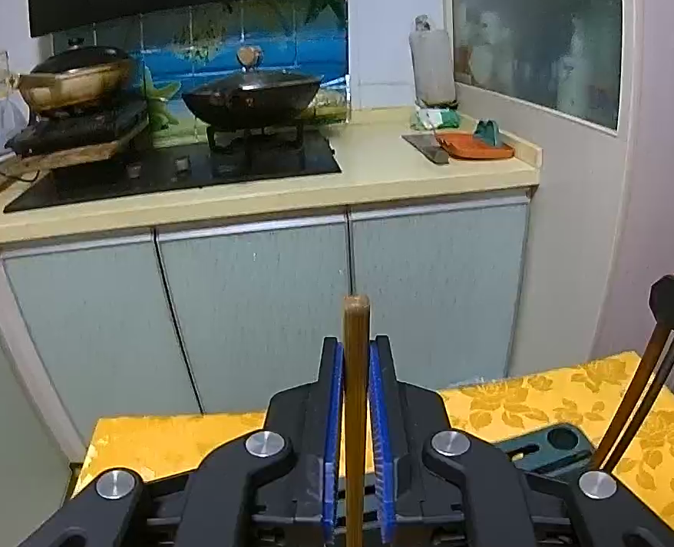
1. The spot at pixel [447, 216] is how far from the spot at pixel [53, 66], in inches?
35.6 inches.
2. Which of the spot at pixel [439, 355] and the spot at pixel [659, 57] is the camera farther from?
The spot at pixel [439, 355].
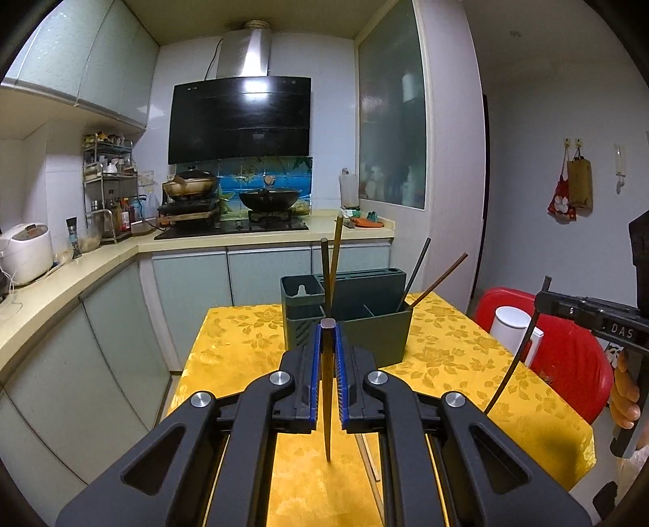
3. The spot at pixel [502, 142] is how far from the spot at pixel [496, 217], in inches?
27.5 inches.
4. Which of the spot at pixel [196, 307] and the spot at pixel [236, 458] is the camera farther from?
The spot at pixel [196, 307].
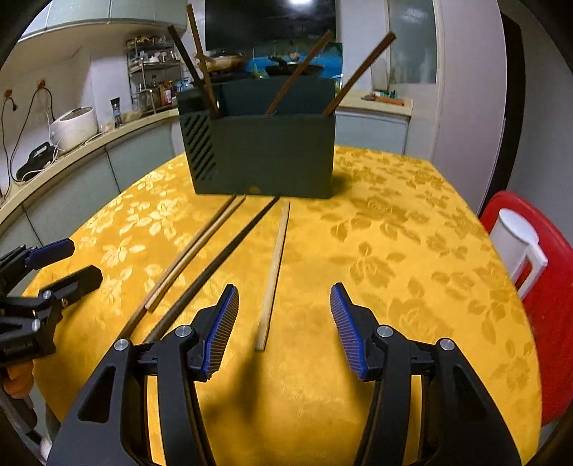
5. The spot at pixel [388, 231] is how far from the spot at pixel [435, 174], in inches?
11.5 inches.
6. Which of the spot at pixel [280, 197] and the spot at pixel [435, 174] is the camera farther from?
The spot at pixel [435, 174].
